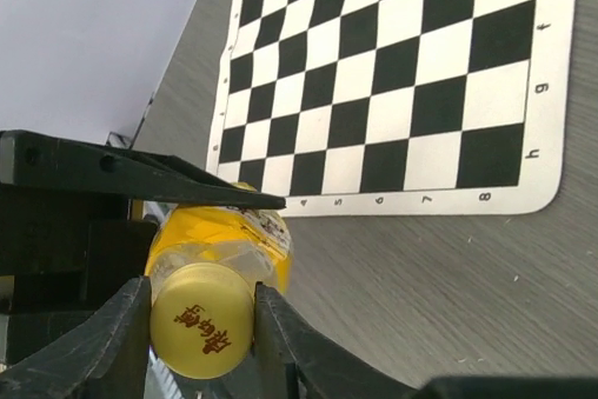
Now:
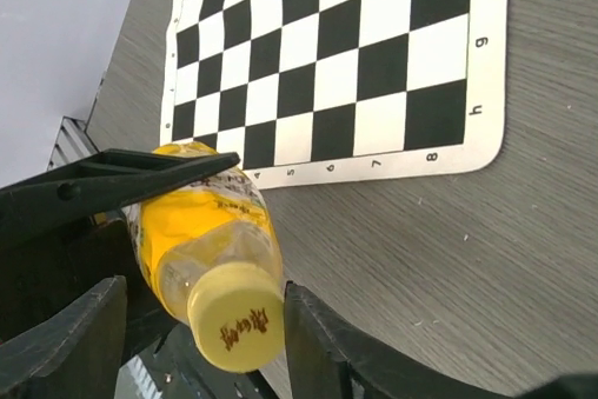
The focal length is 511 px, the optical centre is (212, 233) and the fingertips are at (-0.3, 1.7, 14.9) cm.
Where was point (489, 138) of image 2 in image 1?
[545, 182]
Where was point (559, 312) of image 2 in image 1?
out of view
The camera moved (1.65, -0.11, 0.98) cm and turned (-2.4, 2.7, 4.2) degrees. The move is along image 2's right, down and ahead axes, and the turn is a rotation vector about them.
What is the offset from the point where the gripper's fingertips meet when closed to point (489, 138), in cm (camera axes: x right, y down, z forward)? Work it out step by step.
In image 1: (545, 182)
Lens distortion: small, but the parallax is too slight for a reliable depth
Depth ≈ 26.6 cm
Right of the camera = (x - centre x) · depth / focal length = (489 - 212) · 26.6 / 511 = 14.4 cm
Down from the camera = (y - centre y) · depth / focal length = (138 - 233) · 26.6 / 511 = -4.9 cm
Offset = (right, down, depth) - fingertips = (14.4, -4.9, 26.6) - (-0.3, 1.7, 14.9) = (14.7, -6.6, 11.7) cm
Between the fingers? no
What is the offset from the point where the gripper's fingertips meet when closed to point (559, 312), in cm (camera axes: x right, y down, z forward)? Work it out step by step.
In image 1: out of view, so can't triangulate
Depth ≈ 23.7 cm
Right of the camera ≈ 16.3 cm
Down from the camera ≈ 3.7 cm
Offset = (right, down, depth) - fingertips = (16.3, 3.7, 23.7) - (-0.3, 1.7, 14.9) = (16.6, 2.0, 8.8) cm
Between the fingers? no
